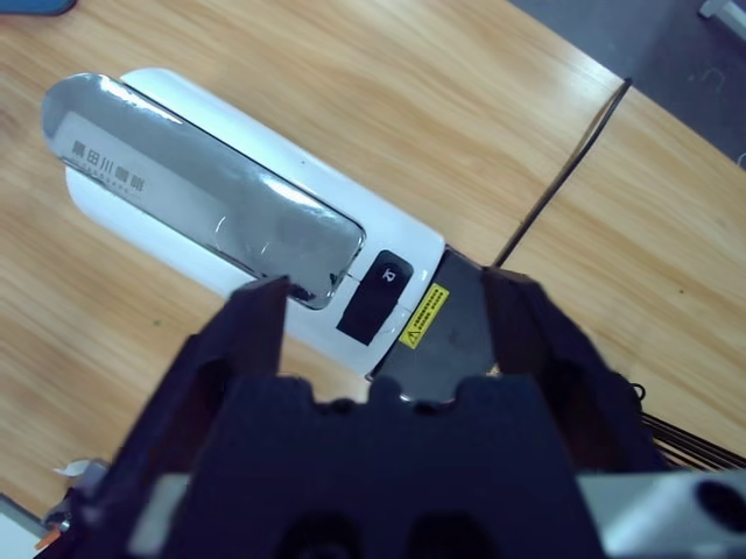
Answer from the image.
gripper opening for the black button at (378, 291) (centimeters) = 2.1
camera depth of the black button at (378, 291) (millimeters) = 174
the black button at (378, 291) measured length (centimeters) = 4.8
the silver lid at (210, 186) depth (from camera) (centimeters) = 17.1
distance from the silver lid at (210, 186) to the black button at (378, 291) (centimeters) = 9.8
